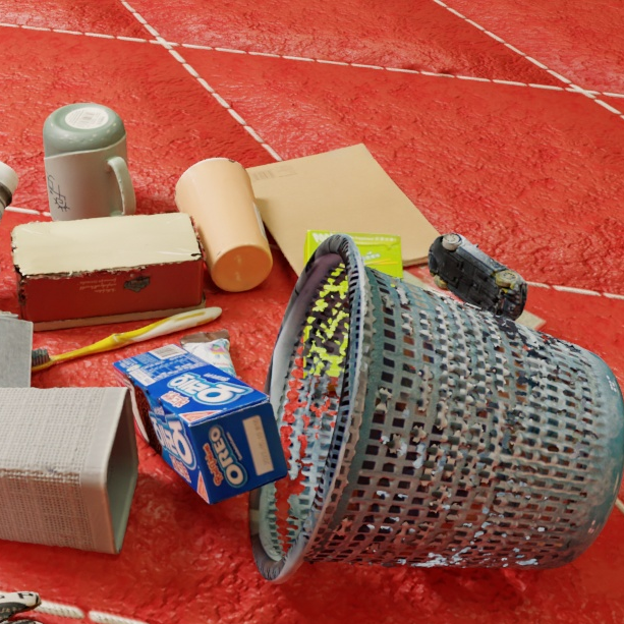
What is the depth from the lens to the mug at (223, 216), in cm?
89.0
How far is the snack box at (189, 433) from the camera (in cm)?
64.6
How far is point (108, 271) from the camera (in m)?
0.799
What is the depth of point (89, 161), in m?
0.883
